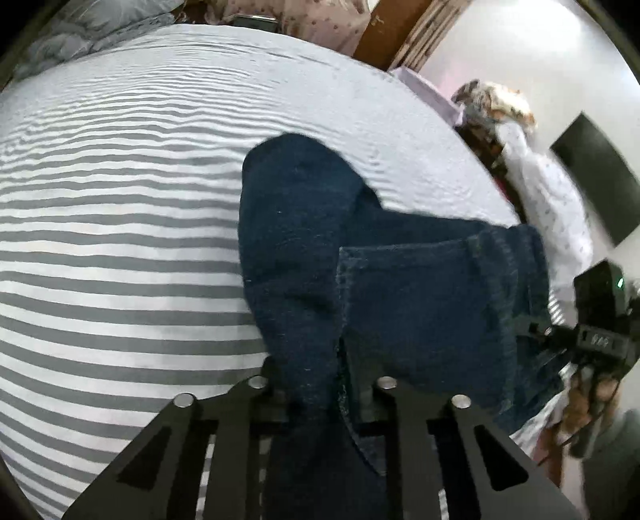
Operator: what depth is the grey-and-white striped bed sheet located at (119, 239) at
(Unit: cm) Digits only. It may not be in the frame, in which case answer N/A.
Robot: 12.6
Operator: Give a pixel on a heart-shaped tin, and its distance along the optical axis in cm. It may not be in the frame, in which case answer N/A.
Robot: N/A
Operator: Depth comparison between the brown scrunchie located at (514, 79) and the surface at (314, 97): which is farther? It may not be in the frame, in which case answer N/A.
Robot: N/A
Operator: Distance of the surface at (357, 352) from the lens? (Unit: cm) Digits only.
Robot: 9.8
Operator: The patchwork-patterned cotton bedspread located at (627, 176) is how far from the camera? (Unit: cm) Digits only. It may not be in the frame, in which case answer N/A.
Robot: N/A
